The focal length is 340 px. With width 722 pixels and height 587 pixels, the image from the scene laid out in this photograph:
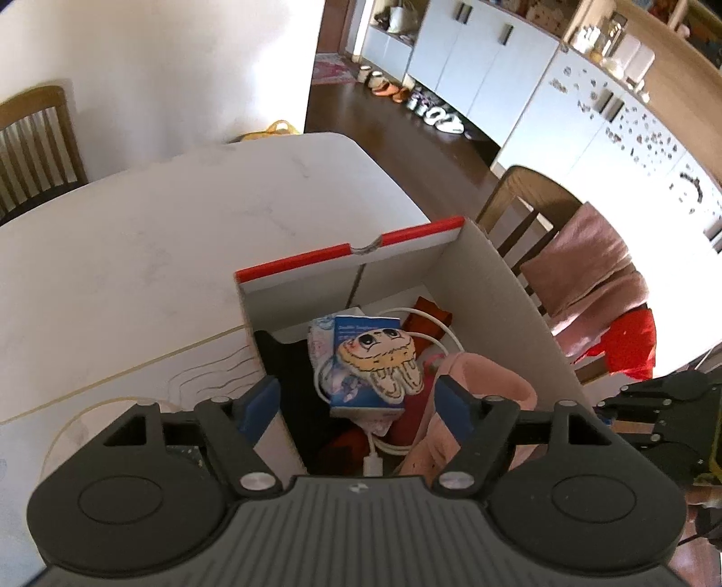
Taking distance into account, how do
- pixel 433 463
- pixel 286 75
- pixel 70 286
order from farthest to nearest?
pixel 286 75
pixel 70 286
pixel 433 463

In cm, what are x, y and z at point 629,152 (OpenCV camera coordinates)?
(127.4, -69.8, 107.3)

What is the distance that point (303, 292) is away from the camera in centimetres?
26.6

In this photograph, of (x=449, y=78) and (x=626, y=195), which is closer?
(x=626, y=195)

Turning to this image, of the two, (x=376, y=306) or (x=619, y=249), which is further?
(x=619, y=249)

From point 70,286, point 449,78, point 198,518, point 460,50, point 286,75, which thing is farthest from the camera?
point 449,78

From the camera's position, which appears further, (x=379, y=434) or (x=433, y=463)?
(x=379, y=434)

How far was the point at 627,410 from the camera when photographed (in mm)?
192

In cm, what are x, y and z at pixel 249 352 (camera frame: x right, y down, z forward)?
(-9.8, 4.7, 29.4)

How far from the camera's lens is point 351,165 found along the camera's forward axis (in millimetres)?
457

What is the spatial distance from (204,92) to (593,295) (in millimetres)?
1201

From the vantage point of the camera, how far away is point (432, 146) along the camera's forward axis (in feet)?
6.17

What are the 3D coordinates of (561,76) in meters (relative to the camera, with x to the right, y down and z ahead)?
(1.028, -1.130, 1.179)

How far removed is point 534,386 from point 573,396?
0.04 meters

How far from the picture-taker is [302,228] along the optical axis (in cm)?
37.8

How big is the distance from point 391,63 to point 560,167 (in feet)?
5.04

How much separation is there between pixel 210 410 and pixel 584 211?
0.65 metres

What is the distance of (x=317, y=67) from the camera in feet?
7.17

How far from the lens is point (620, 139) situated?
1.08 meters

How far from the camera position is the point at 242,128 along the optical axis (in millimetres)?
1093

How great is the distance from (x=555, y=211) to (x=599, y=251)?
118 millimetres

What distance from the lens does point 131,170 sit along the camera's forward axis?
14.64 inches

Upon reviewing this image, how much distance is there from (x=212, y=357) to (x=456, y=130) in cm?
222.2
